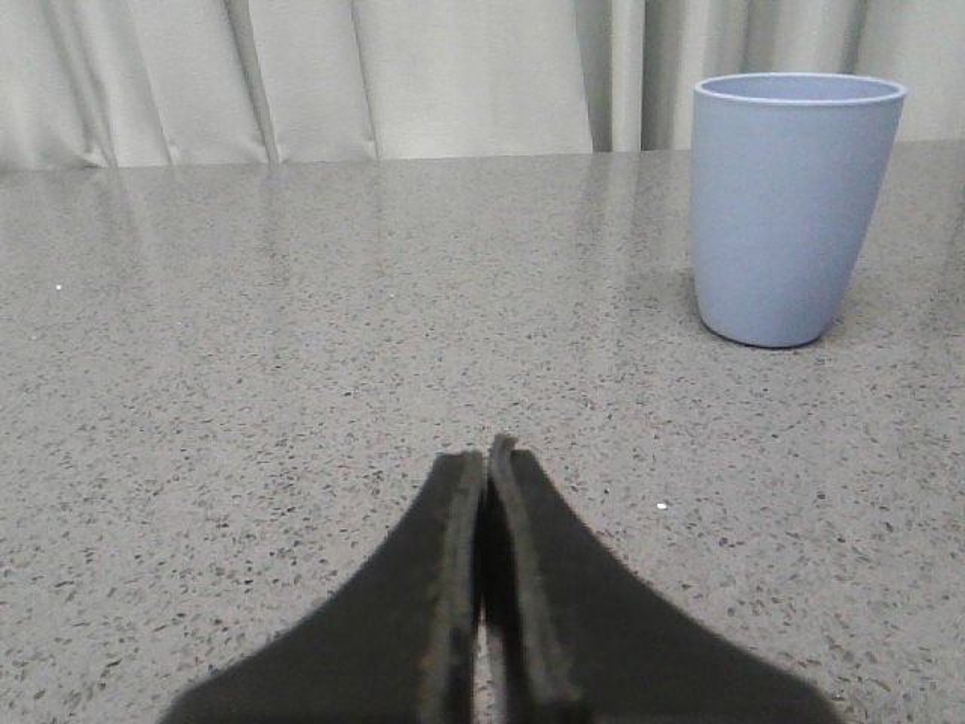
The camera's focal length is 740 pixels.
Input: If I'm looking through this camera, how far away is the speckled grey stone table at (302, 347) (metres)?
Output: Depth: 0.334 metres.
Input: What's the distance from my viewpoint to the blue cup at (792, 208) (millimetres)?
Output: That's 282 millimetres.
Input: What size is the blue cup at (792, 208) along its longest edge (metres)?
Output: Roughly 0.121 metres.
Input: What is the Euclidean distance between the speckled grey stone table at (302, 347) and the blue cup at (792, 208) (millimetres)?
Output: ~212 millimetres
